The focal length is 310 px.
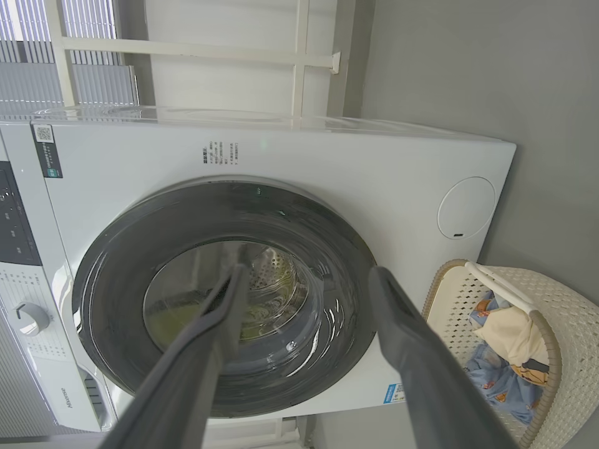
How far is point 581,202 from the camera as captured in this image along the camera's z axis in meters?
0.400

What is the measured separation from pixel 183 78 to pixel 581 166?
1164 mm

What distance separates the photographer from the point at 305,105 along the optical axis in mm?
1234

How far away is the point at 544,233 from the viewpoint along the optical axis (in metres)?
0.454

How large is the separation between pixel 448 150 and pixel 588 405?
0.359 meters

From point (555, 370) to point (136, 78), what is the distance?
1.330 m

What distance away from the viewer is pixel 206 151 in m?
0.392

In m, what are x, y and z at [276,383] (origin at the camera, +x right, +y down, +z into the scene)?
(-0.043, 0.294, 0.565)

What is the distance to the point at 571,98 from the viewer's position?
1.334ft

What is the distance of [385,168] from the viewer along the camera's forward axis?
44.7 cm

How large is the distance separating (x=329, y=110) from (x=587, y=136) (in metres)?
0.943

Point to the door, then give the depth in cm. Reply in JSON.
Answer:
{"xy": [113, 261], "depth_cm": 38.7}

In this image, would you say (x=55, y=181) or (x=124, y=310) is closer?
(x=55, y=181)

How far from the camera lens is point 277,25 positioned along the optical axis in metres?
1.096

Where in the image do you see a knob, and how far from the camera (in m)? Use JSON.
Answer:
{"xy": [32, 318], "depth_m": 0.448}

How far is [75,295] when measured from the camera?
0.395m

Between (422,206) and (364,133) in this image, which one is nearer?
(364,133)

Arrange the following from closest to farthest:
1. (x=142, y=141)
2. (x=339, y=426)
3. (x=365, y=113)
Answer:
1. (x=142, y=141)
2. (x=365, y=113)
3. (x=339, y=426)

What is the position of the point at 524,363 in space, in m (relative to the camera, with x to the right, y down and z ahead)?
(0.292, 0.181, 0.392)

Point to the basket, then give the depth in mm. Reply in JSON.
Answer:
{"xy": [586, 324], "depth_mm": 334}
